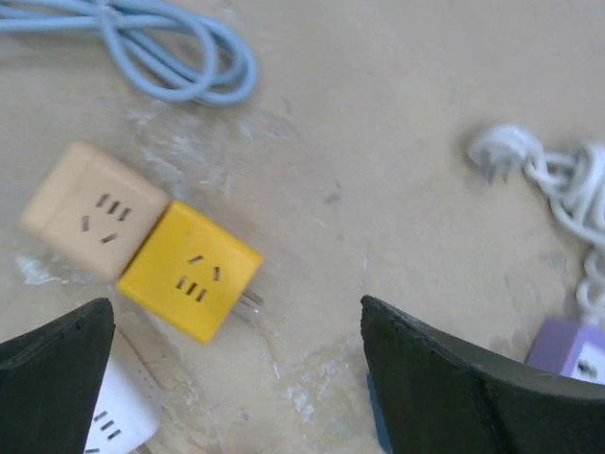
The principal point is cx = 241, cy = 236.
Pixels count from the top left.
**Express the beige cube adapter's location in a fingertip-centered frame whose axes match the camera (x right, y down, z forward). Units: cm.**
(-7.1, -4.1, 6.1)

**What are the camera-frame x, y, z coordinates of the yellow plastic cube socket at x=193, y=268, in cm? The axes are x right, y down, z forward.**
(-2.6, 1.7, 22.2)

